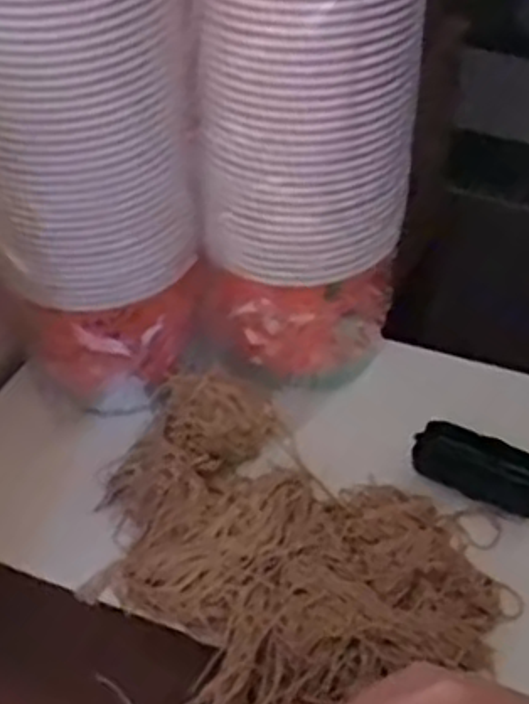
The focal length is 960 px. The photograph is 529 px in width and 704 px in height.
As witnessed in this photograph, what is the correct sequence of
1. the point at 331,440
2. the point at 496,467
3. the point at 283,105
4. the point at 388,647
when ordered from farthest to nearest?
1. the point at 331,440
2. the point at 496,467
3. the point at 283,105
4. the point at 388,647

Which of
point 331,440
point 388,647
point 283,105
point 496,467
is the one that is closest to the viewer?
point 388,647

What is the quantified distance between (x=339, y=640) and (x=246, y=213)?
12.26 inches

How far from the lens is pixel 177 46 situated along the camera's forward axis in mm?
640

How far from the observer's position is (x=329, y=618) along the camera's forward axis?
59.5 cm

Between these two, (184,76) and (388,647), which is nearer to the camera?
(388,647)

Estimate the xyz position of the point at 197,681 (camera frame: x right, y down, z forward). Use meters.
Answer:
(-0.044, 0.218, 0.628)

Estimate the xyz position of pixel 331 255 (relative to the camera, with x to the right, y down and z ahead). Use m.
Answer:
(0.051, -0.073, 0.727)

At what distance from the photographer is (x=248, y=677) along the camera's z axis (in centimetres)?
58.9

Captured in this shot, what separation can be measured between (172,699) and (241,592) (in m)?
0.084

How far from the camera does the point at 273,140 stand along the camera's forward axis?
0.670 metres

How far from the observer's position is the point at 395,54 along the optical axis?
0.648 meters

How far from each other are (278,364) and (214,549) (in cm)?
19.0

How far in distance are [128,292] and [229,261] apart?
0.082 metres

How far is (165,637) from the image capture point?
2.167ft

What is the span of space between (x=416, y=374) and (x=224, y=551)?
0.966 feet

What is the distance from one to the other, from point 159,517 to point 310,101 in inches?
12.22

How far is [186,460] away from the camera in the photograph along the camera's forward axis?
72.1cm

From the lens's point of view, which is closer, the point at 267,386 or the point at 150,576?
the point at 150,576

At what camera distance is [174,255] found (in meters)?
0.709

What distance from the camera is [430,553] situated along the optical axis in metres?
0.653

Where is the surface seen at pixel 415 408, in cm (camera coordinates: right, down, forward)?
(13.8, 5.2, 87.0)

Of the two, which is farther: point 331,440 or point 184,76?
point 331,440
